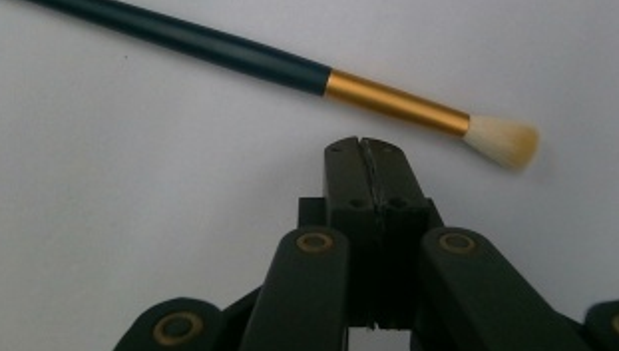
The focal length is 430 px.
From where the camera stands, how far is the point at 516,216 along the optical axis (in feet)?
0.378

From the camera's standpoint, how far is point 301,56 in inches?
4.12

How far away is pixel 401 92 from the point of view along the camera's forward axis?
108 millimetres

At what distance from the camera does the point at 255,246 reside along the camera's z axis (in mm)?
112

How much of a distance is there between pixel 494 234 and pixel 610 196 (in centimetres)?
3.3

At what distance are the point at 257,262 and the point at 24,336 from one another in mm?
63

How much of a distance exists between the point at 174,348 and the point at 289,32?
81mm

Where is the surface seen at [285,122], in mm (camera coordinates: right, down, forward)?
(-6, -13, 110)

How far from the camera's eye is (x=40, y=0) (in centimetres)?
10.5

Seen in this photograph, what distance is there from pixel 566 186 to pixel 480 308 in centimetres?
7.6

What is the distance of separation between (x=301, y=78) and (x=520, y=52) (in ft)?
0.191

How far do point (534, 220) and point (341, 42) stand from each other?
0.070m

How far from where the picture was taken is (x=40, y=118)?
0.109 metres

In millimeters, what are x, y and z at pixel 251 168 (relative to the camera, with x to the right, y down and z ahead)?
(-15, -2, 110)

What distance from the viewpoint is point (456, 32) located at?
11.0 centimetres

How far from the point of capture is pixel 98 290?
111 mm

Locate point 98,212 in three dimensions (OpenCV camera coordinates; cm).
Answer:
(-5.4, 0.9, 11.0)

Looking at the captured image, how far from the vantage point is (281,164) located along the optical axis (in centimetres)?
11.0
